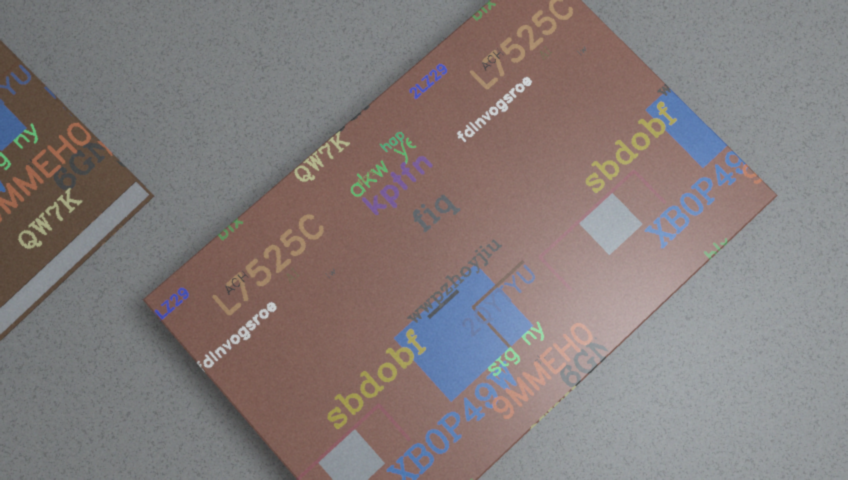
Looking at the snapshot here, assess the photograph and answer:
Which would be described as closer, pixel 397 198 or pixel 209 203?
pixel 397 198

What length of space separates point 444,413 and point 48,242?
7.23 inches

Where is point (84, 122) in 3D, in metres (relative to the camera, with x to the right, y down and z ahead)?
(-0.160, -0.055, 0.436)

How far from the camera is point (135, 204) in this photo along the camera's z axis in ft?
1.393

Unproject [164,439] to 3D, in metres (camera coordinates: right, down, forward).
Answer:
(-0.115, 0.088, 0.409)

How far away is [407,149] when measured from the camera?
1.335ft

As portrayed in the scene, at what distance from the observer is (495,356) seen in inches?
15.36

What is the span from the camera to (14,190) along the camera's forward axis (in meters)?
0.400

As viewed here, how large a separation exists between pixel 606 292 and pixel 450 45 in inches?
5.10

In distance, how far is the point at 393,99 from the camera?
0.411 meters

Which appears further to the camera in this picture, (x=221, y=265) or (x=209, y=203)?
(x=209, y=203)

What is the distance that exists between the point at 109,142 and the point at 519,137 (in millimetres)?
191

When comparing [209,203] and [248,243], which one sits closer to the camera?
[248,243]

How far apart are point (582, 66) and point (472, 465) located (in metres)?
0.181

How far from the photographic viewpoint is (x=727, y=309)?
0.420 metres

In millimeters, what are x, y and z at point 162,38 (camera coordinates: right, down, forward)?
(-125, -96, 443)

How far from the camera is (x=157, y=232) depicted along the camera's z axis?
0.426 meters

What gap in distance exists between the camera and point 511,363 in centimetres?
39.0

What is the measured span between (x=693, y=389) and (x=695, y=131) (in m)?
0.115

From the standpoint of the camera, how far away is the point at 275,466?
0.407 m

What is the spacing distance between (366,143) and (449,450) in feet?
0.448
